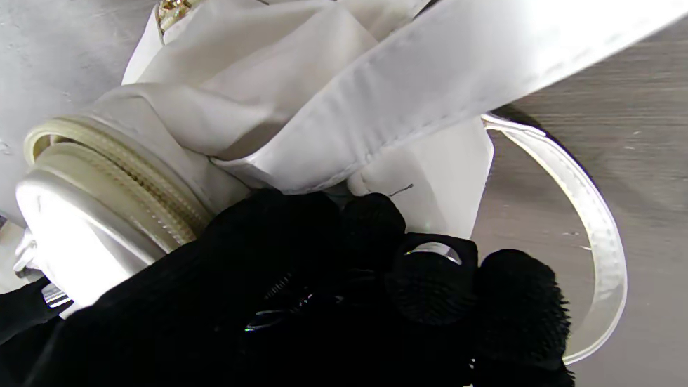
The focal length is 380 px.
Which has more distance from the camera: the surface at 284,171 or the surface at 512,32?
A) the surface at 512,32
B) the surface at 284,171
B)
Kindly provide the distance between the surface at 154,101 and the surface at 512,32.
A) 17 centimetres
B) 5 centimetres
C) 10 centimetres
D) 30 centimetres
C)
distance camera the surface at 381,171
A) 6 centimetres
B) 12 centimetres
B)
How far away does the surface at 154,101 sit from the point where this was shot?
A) 50 centimetres
B) 5 centimetres
C) 11 centimetres
D) 24 centimetres
C)
how far the surface at 93,139 from the surface at 381,171
A) 40 centimetres
B) 18 centimetres
C) 4 centimetres
D) 8 centimetres
D)
